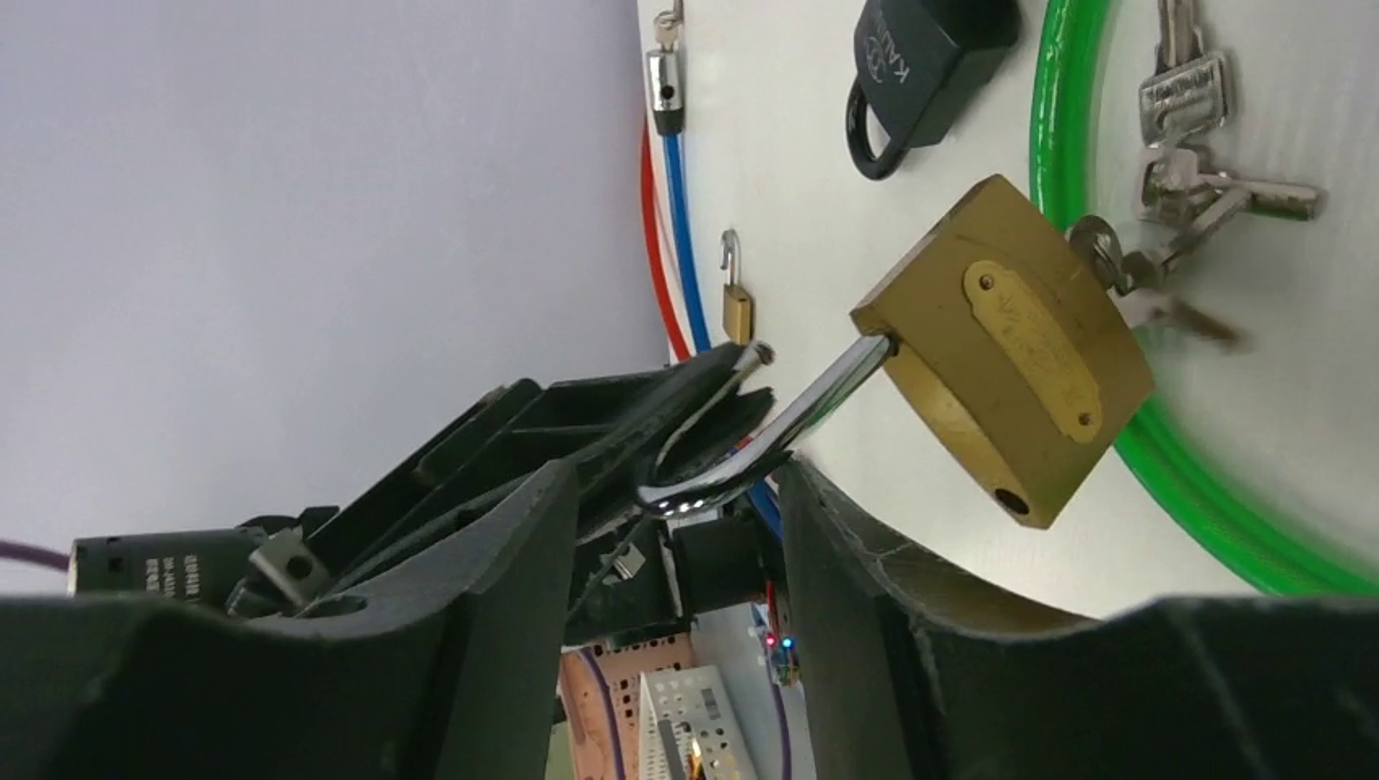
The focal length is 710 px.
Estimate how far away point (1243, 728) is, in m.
0.031
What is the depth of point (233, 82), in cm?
59.7
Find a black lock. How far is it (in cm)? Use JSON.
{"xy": [930, 44], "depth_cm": 20.3}
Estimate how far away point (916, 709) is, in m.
0.061
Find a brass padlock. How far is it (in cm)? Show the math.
Position in the image: (1017, 369)
Endpoints: (914, 247), (1105, 449)
Size in pixels = sqrt((1105 - 914)**2 + (449 - 247)**2) = 278 px
Physical size ~ 6.3 cm
Depth = focal length * physical size / size in pixels = 710 * 6.3 / 278 = 16.1 cm
